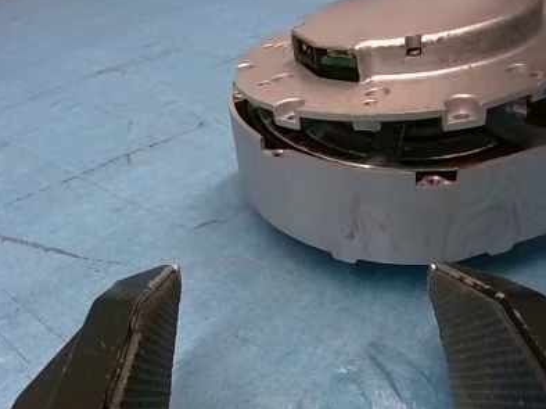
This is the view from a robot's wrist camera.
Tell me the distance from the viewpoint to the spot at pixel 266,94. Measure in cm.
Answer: 14
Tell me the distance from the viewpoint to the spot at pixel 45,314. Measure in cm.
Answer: 13
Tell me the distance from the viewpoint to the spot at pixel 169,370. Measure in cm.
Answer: 10
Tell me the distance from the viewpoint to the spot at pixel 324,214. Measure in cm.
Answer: 12
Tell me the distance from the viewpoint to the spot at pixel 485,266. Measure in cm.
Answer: 13
